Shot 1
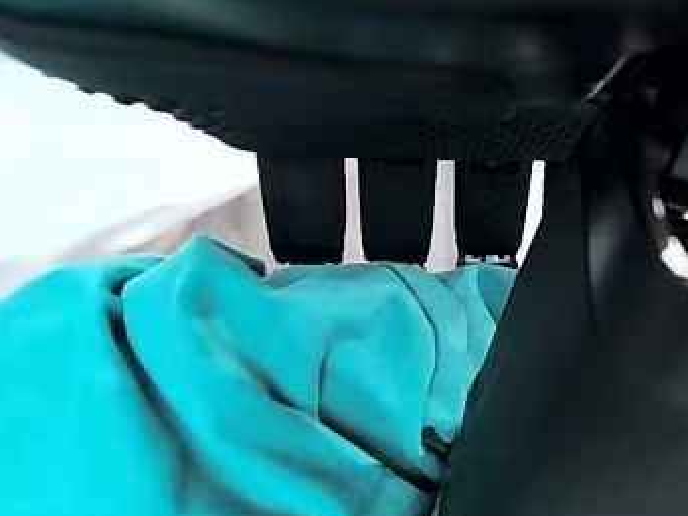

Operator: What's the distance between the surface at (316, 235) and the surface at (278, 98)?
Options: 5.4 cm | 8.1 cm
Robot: 5.4 cm
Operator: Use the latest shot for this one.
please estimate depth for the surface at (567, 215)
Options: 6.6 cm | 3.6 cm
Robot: 6.6 cm
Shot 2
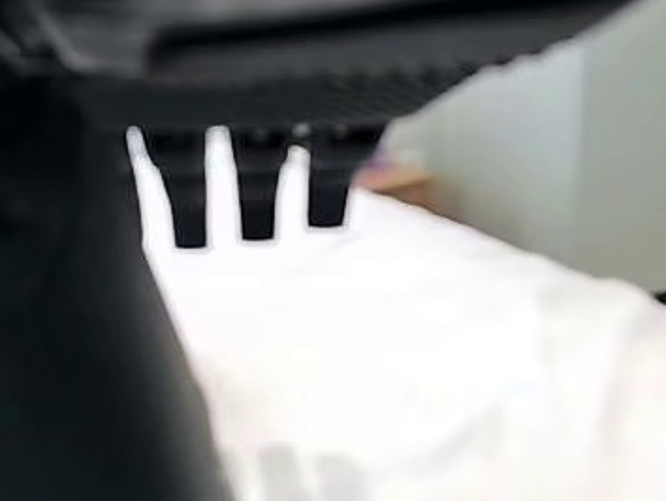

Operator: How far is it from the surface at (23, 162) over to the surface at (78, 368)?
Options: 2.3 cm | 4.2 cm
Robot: 2.3 cm
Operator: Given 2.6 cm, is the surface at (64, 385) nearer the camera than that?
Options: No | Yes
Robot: No
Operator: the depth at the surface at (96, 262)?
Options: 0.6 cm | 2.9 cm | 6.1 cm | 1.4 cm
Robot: 6.1 cm
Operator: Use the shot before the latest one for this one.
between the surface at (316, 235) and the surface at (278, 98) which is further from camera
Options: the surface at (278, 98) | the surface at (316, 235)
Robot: the surface at (316, 235)
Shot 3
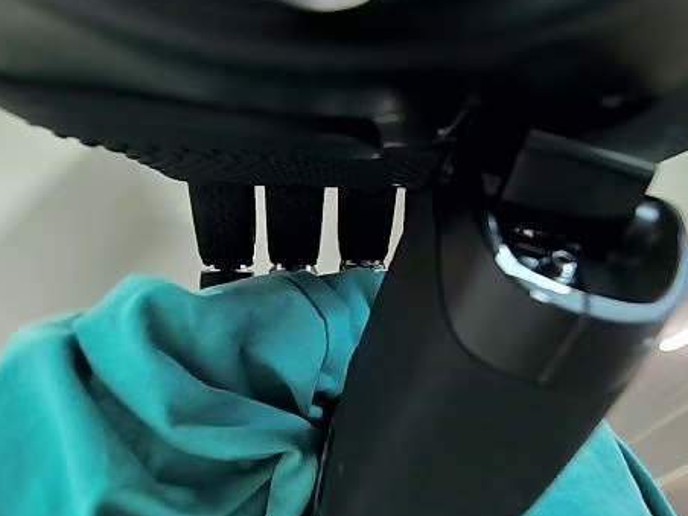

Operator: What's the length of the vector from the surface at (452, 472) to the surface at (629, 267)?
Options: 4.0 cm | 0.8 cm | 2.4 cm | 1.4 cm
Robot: 4.0 cm
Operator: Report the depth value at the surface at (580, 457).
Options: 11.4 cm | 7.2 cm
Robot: 11.4 cm
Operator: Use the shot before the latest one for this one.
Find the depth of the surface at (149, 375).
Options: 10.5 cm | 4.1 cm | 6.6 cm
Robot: 6.6 cm
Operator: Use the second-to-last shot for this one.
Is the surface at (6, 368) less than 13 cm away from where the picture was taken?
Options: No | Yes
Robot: Yes
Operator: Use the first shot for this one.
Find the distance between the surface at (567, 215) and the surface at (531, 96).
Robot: 1.4 cm
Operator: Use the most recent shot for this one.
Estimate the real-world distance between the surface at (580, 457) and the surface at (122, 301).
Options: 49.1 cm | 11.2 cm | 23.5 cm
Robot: 11.2 cm
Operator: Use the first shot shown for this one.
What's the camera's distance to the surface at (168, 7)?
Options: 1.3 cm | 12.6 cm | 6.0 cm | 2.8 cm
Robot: 6.0 cm
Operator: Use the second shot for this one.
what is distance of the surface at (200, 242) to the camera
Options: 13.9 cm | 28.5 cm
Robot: 13.9 cm
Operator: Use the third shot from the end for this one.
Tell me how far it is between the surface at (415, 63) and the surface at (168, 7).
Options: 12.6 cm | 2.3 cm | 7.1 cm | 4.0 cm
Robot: 2.3 cm
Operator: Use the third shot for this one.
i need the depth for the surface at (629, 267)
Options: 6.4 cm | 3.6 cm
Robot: 6.4 cm
